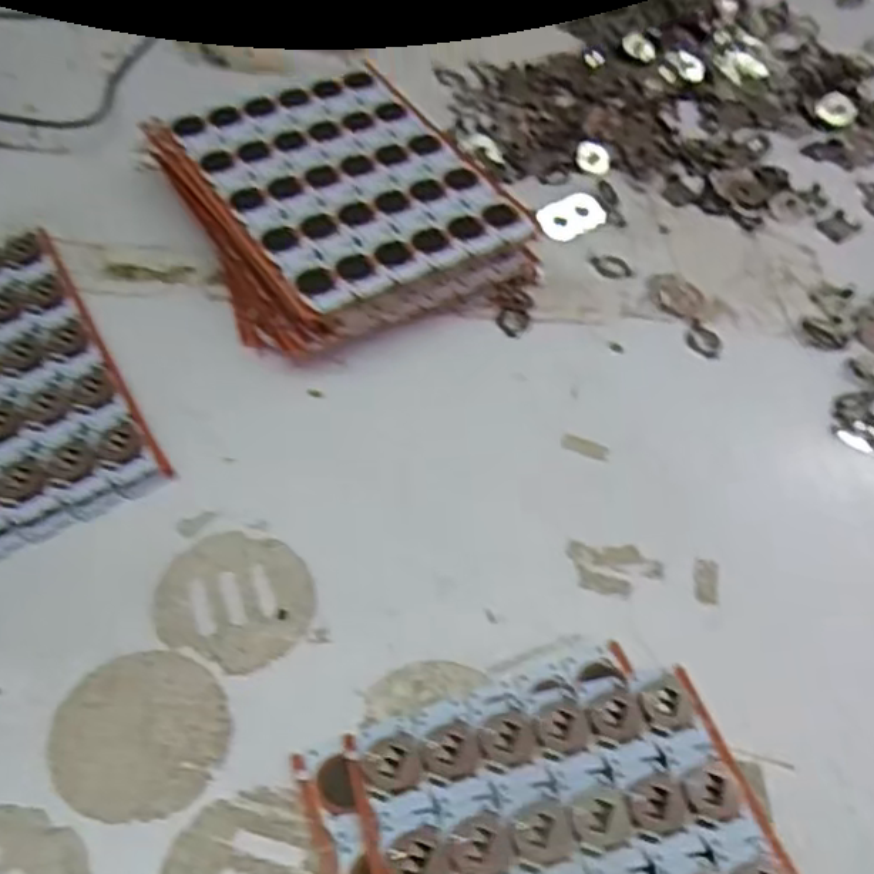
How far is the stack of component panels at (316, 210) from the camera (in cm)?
41.9
